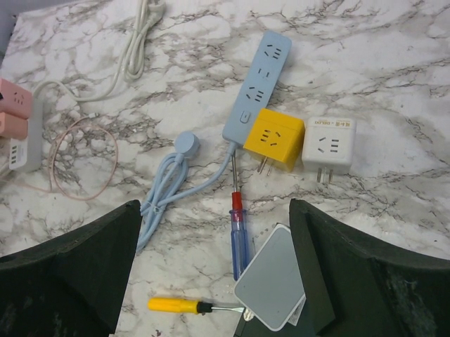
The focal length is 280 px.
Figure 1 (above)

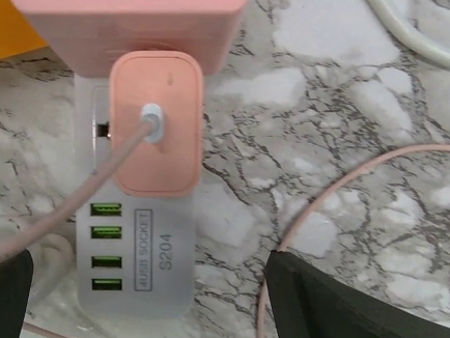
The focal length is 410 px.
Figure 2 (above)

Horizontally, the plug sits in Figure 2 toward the left.
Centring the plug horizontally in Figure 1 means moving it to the left.
